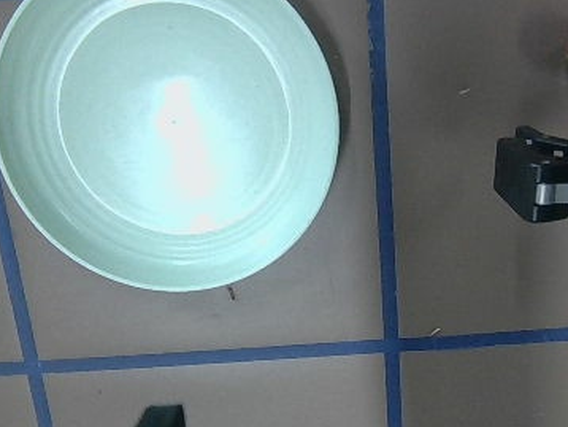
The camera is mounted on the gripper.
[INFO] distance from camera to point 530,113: 43.5cm
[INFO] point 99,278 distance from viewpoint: 48.5cm
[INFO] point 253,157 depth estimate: 44.9cm
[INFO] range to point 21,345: 50.2cm
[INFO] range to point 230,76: 43.7cm
